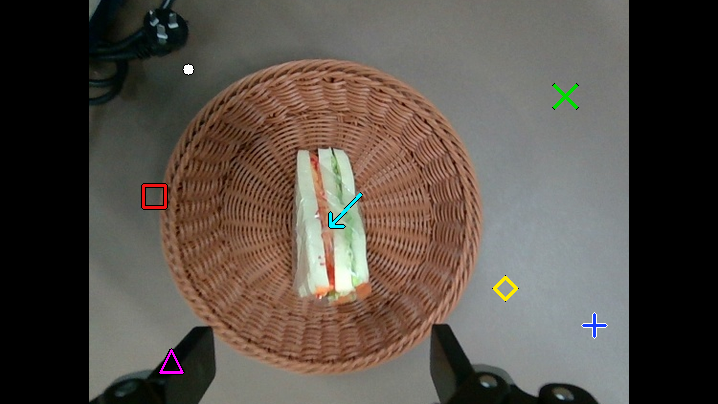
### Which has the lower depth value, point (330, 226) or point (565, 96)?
Point (330, 226).

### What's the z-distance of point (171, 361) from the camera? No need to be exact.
122 millimeters.

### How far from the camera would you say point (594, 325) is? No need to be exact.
396 millimeters.

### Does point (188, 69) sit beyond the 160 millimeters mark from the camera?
Yes.

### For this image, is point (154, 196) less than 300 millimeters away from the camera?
No.

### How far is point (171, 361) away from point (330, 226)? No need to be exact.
182 millimeters.

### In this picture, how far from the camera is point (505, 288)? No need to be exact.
395 millimeters.

